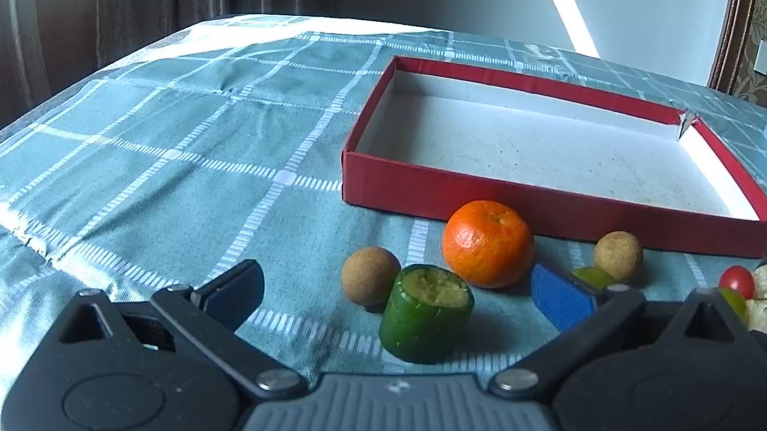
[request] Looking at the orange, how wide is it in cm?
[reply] 4.1
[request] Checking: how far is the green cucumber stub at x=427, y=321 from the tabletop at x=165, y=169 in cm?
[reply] 19.5
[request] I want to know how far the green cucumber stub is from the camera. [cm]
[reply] 13.7
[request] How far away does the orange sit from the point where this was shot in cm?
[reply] 17.0
